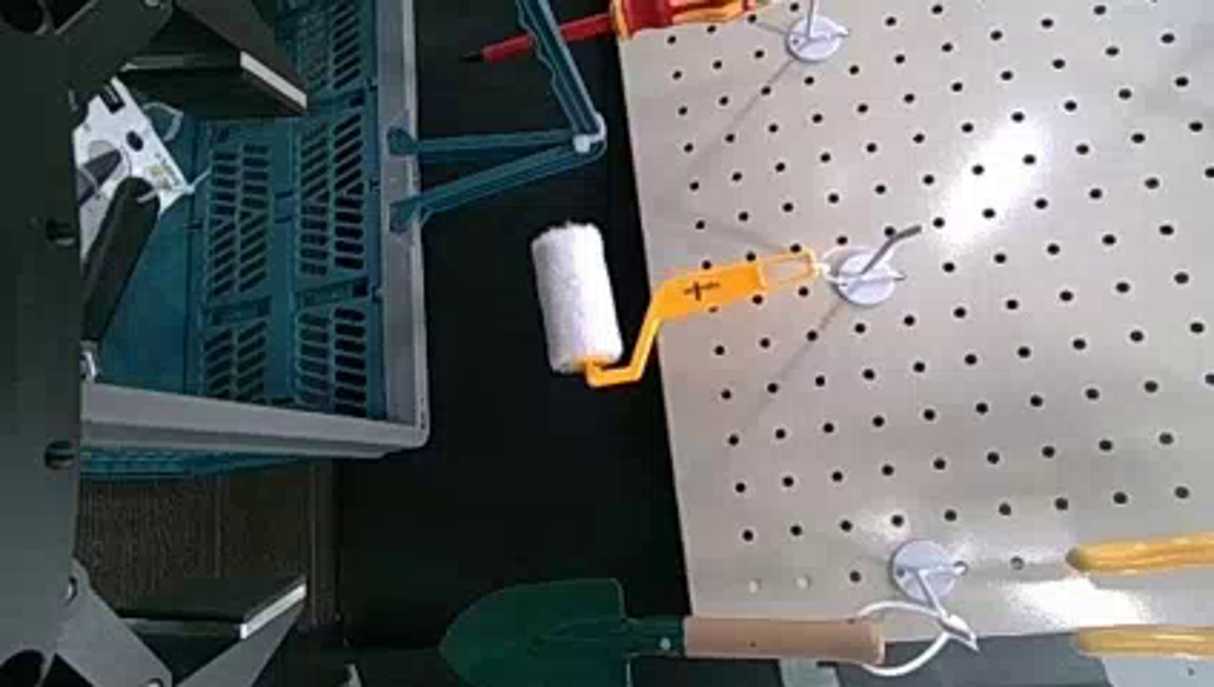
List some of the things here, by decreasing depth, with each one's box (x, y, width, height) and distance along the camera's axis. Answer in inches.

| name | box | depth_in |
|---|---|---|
| white plastic object | [787, 14, 61, 49] | 16.6 |
| white hook | [822, 226, 100, 80] | 15.2 |
| white plastic object | [833, 249, 69, 57] | 15.2 |
| yellow-handled tool | [584, 252, 235, 134] | 14.1 |
| white pegboard | [621, 0, 593, 635] | 14.0 |
| teal plastic crate | [86, 0, 301, 478] | 13.9 |
| paint roller | [533, 223, 289, 163] | 13.8 |
| white plastic object | [890, 541, 75, 63] | 13.8 |
| green garden trowel | [438, 578, 447, 109] | 12.2 |
| yellow-handled tool | [1068, 532, 146, 126] | 9.9 |

